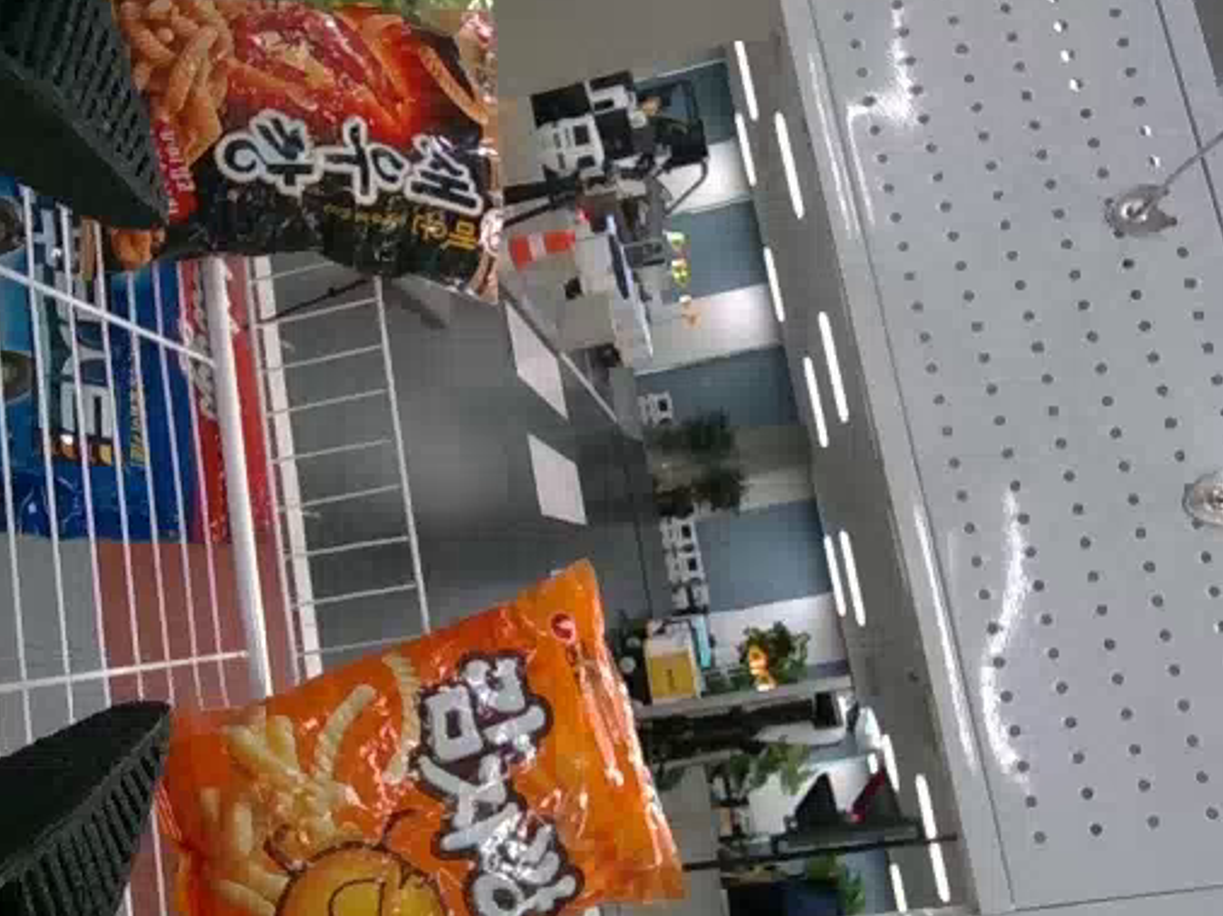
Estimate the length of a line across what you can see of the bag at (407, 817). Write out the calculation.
Actual size: about 21.6 cm
Endpoints: (183, 903), (632, 731)
Apparent size = sqrt((632 - 183)^2 + (903 - 731)^2) = 481 px
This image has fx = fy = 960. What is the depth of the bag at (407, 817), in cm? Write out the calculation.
Depth = focal length * actual size / apparent size = 960 * 21.6 / 481 = 43.1 cm
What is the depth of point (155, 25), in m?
0.476
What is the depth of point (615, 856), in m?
0.453
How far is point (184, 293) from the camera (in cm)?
60.0
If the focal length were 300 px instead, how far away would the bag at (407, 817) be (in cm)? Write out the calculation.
Depth = focal length * actual size / apparent size = 300 * 21.6 / 481 = 13.5 cm
